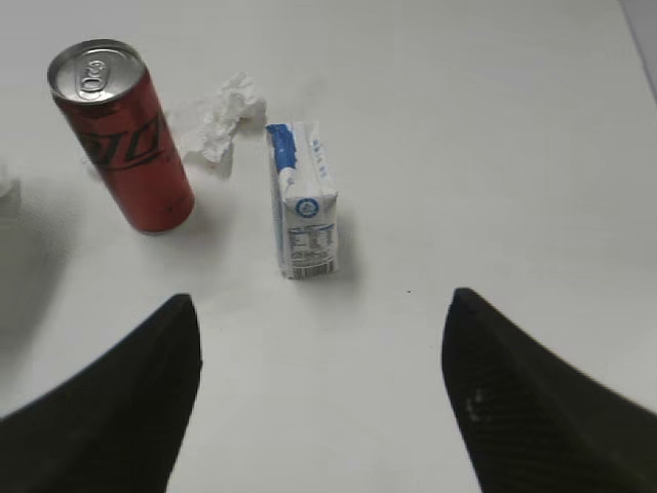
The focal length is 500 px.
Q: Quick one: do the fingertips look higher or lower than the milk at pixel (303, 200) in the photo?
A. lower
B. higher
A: A
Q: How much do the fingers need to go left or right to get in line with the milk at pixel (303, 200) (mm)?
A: 10 mm to the left
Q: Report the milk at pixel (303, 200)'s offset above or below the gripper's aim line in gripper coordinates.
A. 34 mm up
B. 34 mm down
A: B
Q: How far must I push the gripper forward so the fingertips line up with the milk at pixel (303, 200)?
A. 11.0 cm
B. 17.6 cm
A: B
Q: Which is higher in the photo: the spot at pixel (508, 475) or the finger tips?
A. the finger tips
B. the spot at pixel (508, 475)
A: A
